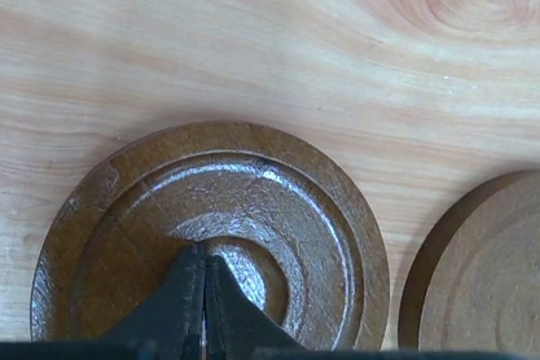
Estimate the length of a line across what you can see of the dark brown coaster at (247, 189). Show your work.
Real size ≈ 9.9 cm
Opposite edges: (51, 227), (381, 239)
Apparent size = √((381 − 51)² + (239 − 227)²) = 330 px
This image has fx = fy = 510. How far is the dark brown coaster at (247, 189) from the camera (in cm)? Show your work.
Distance = focal length × real size ÷ apparent size = 510 × 9.9 ÷ 330 = 15.3 cm
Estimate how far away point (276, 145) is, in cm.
14.7
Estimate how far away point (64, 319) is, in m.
0.14
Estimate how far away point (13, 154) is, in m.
0.14
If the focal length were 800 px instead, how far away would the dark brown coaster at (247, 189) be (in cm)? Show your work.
Distance = focal length × real size ÷ apparent size = 800 × 9.9 ÷ 330 = 24.0 cm
